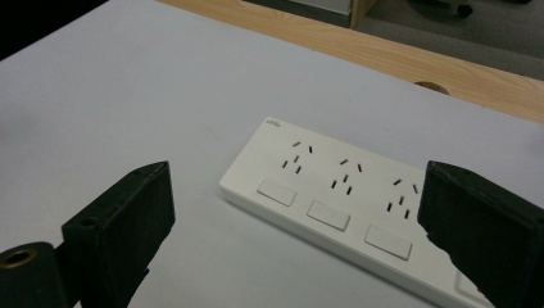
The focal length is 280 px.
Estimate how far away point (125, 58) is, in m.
0.40
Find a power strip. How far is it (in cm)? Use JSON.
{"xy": [334, 198], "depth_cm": 21.5}
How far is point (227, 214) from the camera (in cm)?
24.2
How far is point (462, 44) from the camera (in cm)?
132.1
